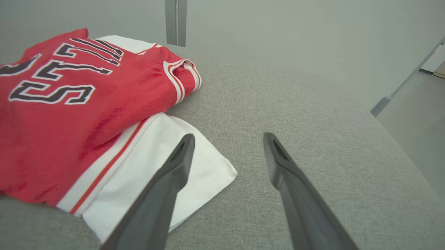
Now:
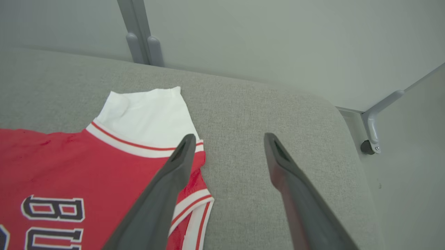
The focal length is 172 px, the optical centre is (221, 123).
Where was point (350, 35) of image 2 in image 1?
[342, 44]
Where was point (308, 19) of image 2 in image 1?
[309, 32]
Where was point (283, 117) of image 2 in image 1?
[307, 77]
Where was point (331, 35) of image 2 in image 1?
[328, 44]
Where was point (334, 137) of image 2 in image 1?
[350, 93]
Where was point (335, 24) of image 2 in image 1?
[330, 35]
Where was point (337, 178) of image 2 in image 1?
[361, 111]
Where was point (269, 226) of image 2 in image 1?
[318, 124]
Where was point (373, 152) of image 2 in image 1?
hidden
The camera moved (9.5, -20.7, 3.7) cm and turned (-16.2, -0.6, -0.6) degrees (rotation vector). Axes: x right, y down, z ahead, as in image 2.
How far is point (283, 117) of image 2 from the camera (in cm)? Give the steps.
Match in image 1: (307, 77)
Lens distortion: small
Without the rotation = (307, 77) rotated by (16.2, 0.6, 0.6) degrees = (321, 20)
Parallax in y = 20 - 117 = -97 px
Pixels from centre = 20 - 123 = -103 px
Depth = (focal length * move down - pixels from centre * move ahead) / parallax = (172 * (-20.7) - (-103) * 3.7) / (-97) = (-3560.4 - (-381.1)) / (-97) = -3179.3 / (-97) = 32.8 cm
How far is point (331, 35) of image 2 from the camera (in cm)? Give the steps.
Match in image 1: (328, 44)
Lens distortion: small
Without the rotation = (328, 44) rotated by (16.2, 0.6, 0.6) degrees = (354, -25)
Parallax in y = -25 - 35 = -60 px
Pixels from centre = -25 - 123 = -148 px
Depth = (focal length * move down - pixels from centre * move ahead) / parallax = (172 * (-20.7) - (-148) * 3.7) / (-60) = (-3560.4 - (-547.6)) / (-60) = -3012.8 / (-60) = 50.2 cm
